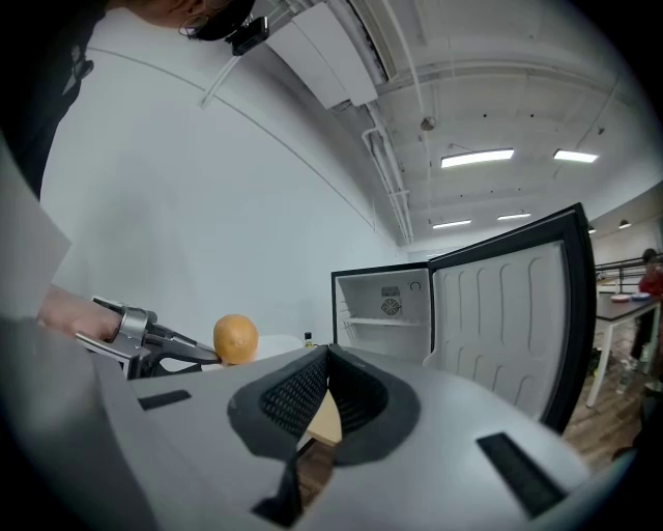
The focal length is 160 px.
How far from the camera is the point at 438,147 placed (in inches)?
70.63

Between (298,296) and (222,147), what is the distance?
0.846 m

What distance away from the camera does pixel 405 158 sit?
7.624 ft

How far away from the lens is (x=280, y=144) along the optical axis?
83.7 centimetres

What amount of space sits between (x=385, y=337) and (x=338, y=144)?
2.008 m

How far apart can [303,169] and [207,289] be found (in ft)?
3.218

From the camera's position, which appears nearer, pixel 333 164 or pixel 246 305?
pixel 246 305

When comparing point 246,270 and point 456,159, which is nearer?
point 246,270

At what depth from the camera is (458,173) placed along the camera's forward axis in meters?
2.321

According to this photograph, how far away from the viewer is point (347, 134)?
5.929 ft

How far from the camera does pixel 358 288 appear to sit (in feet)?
2.609

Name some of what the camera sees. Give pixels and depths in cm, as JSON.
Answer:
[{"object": "fruit", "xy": [235, 339], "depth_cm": 18.4}]

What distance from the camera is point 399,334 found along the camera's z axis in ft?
2.142

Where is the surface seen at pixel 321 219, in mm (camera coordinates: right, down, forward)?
(-82, -351, 1157)

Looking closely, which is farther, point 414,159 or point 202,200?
point 414,159

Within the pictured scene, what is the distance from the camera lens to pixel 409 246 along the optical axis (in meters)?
4.446

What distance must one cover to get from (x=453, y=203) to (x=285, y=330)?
466.2cm

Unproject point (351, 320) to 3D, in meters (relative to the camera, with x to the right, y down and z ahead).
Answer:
(0.083, 0.239, 0.649)
